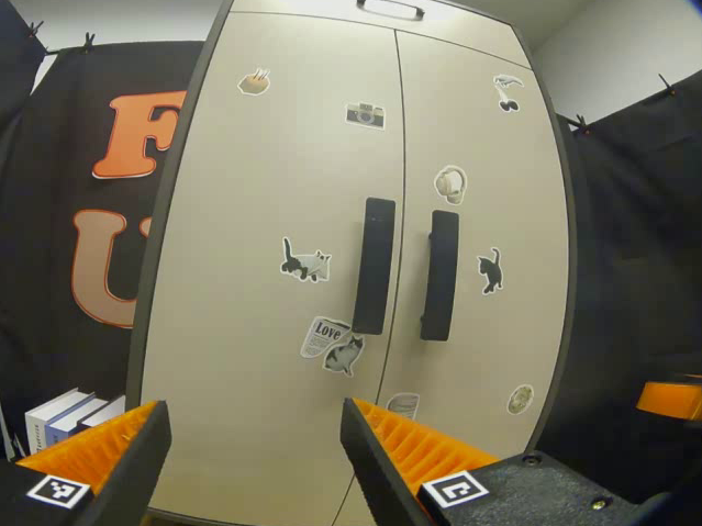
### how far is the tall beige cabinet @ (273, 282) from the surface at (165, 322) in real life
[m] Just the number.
0.117

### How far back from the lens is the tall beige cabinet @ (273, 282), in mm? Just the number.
335

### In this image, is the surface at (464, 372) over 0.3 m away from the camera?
yes

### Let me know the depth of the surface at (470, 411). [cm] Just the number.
37.4

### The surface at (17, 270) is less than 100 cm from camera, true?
yes

